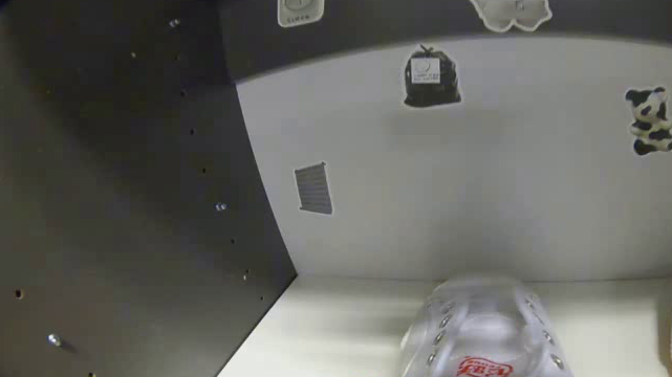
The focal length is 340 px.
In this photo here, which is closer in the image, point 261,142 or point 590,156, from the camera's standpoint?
point 590,156

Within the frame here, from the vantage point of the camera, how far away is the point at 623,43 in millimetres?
128

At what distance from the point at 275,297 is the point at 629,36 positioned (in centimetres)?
35.7

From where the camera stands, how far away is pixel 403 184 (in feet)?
0.776

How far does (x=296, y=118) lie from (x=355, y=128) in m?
0.048

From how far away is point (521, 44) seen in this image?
16.1cm

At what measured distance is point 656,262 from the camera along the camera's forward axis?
169mm

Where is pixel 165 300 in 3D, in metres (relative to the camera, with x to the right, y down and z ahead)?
(-0.113, 0.073, 0.183)

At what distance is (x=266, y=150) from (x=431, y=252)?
0.535ft

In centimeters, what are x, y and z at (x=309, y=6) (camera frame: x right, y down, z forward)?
(-2.6, -14.3, 20.2)

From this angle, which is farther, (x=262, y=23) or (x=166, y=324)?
(x=262, y=23)

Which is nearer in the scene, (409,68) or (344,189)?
(409,68)

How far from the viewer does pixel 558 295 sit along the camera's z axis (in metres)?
0.204

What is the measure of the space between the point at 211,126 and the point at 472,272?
0.789 ft

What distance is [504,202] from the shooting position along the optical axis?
0.210 meters

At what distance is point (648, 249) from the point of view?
0.169 metres

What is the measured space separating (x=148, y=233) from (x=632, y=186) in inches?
12.43

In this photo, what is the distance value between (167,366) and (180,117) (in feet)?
0.594

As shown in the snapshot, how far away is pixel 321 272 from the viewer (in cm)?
31.1

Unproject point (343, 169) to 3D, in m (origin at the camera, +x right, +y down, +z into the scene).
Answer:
(0.005, -0.016, 0.250)

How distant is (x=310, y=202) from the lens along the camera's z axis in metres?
0.276
